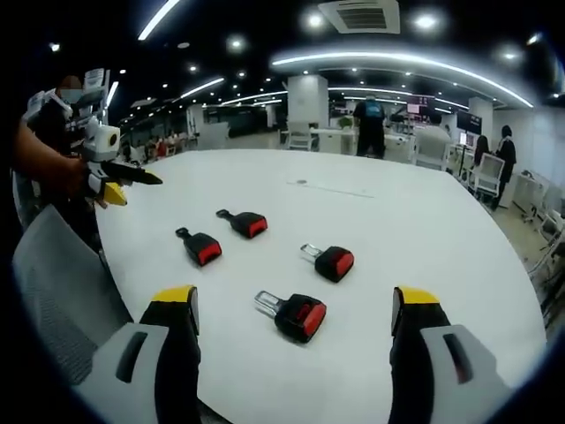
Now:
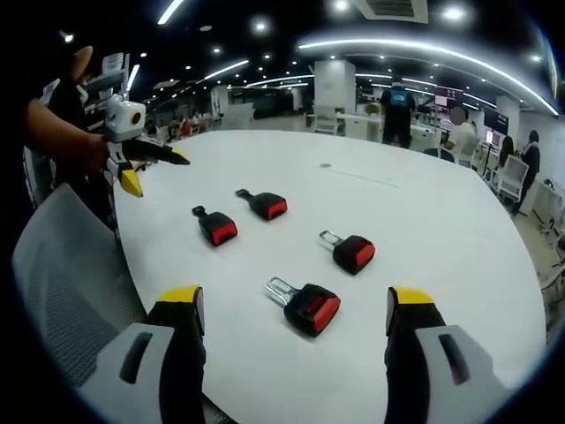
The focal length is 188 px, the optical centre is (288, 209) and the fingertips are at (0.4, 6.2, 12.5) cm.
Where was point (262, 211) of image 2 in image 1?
[244, 230]
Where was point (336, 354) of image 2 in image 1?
[328, 359]
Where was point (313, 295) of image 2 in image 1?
[301, 303]
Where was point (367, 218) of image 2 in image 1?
[345, 228]
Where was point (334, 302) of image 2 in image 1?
[320, 308]
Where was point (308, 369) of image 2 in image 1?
[304, 373]
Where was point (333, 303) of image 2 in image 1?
[320, 309]
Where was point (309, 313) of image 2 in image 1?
[298, 320]
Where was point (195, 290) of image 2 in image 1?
[189, 289]
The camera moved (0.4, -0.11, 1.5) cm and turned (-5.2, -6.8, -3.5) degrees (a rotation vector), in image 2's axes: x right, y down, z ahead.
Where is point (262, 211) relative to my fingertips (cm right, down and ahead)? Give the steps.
In image 1: (244, 230)
Lens distortion: small
Corrected for the turn = (244, 230) rotated by (5.2, 6.8, 3.5) degrees = (267, 211)
Shift in x = 267 - 262 = 5 px, too small to triangulate
Estimated depth ≈ 35.3 cm
Right of the camera = (x - centre x) * depth / focal length = (262 - 288) * 35.3 / 188 = -4.9 cm
Down from the camera = (y - centre y) * depth / focal length = (211 - 209) * 35.3 / 188 = 0.4 cm
Offset = (right, down, depth) - fingertips = (-4.9, 0.4, 35.3) - (0.4, 6.2, 12.5) = (-5.3, -5.8, 22.8) cm
Between the fingers? no
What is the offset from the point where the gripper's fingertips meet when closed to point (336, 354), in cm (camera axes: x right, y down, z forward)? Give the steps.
In image 1: (328, 359)
Lens distortion: significant, but it mostly cancels in the depth
Corrected for the turn = (328, 359) rotated by (5.2, 6.8, 3.5) degrees = (340, 339)
Shift in y = 339 - 354 = -15 px
Pixels from centre = 339 - 209 = 130 px
Depth = (focal length * move down - pixels from centre * move ahead) / shift = (188 * (-0.11) - 130 * 1.5) / (-15) = (-20.68 - 195) / (-15) = -215.68 / (-15) = 14.4 cm
Right of the camera ≈ 4.9 cm
Down from the camera ≈ 14.9 cm
Offset = (right, down, depth) - fingertips = (4.9, 14.9, 14.4) - (0.4, 6.2, 12.5) = (4.5, 8.7, 1.9) cm
Between the fingers? no
